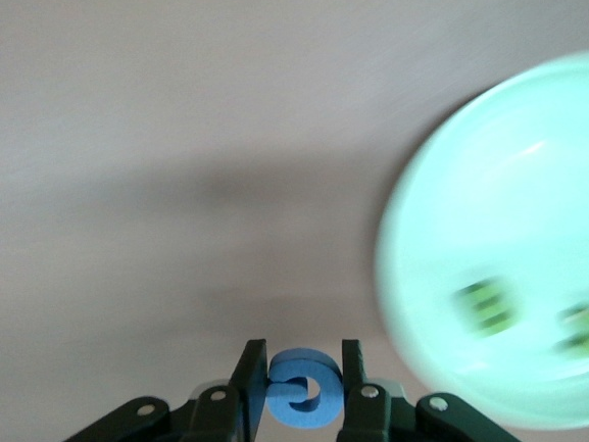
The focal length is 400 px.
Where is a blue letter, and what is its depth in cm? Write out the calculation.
Location: (301, 399)
Opposite edges: (304, 348), (304, 428)
Apparent span = 428 - 348 = 80 px
Real span ≈ 3.2 cm
Distance = focal length × real span / apparent span = 400 × 3.2 / 80 = 16.0 cm
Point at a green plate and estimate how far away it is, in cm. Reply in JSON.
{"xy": [514, 174], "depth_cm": 21.5}
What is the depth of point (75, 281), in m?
0.239
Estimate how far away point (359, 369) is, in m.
0.133
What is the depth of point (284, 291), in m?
0.236
